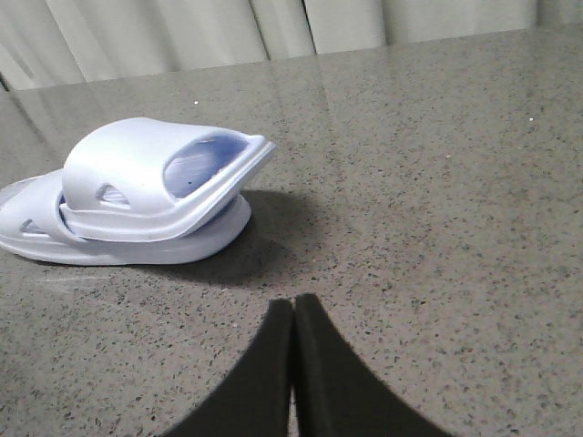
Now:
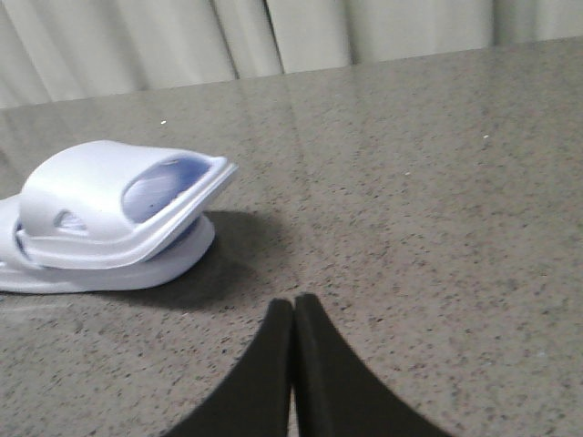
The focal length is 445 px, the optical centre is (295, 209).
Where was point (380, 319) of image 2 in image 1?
[423, 301]
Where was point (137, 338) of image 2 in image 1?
[177, 310]
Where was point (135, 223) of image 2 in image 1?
[176, 198]
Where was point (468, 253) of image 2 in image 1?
[515, 238]
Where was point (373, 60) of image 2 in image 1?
[408, 41]
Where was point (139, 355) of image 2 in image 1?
[180, 327]
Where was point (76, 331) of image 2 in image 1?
[118, 302]
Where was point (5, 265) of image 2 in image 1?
[48, 237]
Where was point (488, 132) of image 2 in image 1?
[534, 115]
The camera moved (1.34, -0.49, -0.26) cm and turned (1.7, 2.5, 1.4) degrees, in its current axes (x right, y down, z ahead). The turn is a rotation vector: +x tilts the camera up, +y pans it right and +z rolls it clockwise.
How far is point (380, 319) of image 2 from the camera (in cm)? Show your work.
Match in image 1: (423, 301)
Lens distortion: small
Without the rotation = (423, 301) rotated by (-1.7, -2.5, -1.4) degrees = (405, 311)
Parallax in x = 405 - 380 = 25 px
Pixels from centre = 405 - 295 = 110 px
Depth = (focal length · move right - pixels from centre · move ahead) / parallax = (445 · 1.34 - 110 · (-0.26)) / 25 = (596.3 - (-28.6)) / 25 = 624.9 / 25 = 25.0 cm
